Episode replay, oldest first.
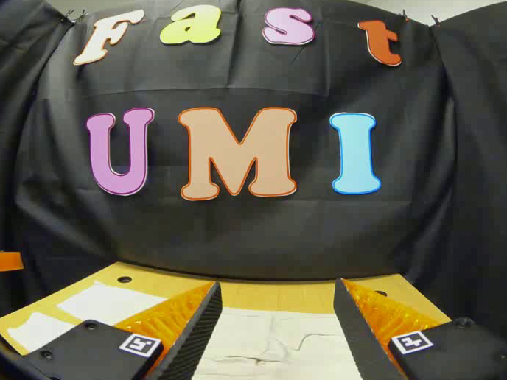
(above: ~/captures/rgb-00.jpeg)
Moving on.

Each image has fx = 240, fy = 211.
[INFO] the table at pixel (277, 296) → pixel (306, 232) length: 0.231 metres
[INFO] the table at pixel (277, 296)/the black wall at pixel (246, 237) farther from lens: The black wall
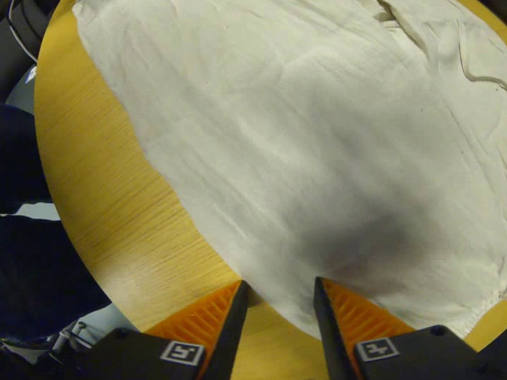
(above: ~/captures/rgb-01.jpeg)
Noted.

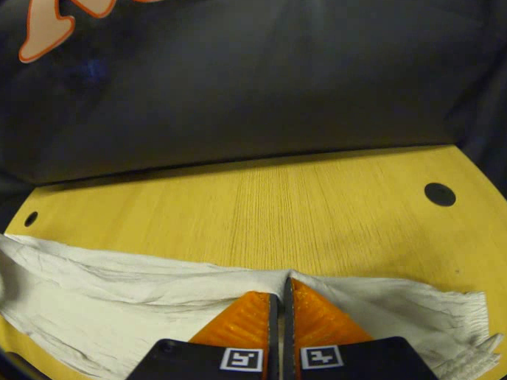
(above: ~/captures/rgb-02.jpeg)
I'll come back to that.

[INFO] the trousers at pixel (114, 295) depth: 0.220 metres
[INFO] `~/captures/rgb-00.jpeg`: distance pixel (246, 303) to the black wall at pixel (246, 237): 0.226 metres
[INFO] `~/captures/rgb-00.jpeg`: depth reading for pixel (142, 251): 0.722 metres
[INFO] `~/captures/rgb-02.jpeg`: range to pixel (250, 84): 0.279 metres
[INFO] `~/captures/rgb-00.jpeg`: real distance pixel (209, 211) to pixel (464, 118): 0.956 metres
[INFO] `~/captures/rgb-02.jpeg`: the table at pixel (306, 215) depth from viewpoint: 0.300 metres
